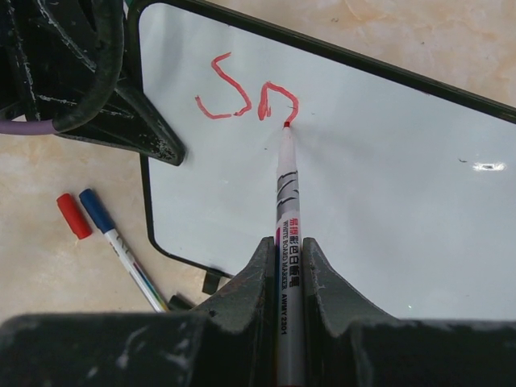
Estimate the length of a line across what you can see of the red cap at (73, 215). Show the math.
Physical size: about 4.2 cm
Edge pixels: (62, 195), (85, 237)
Apparent size = sqrt((85 - 62)^2 + (237 - 195)^2) = 48 px
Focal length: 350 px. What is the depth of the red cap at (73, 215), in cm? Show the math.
Distance from the camera = focal length * physical size / apparent size = 350 * 4.2 / 48 = 30.6 cm
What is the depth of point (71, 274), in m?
0.314
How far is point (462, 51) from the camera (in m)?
0.336
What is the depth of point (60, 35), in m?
0.159
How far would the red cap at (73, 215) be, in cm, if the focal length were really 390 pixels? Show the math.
Distance from the camera = focal length * physical size / apparent size = 390 * 4.2 / 48 = 34.1 cm
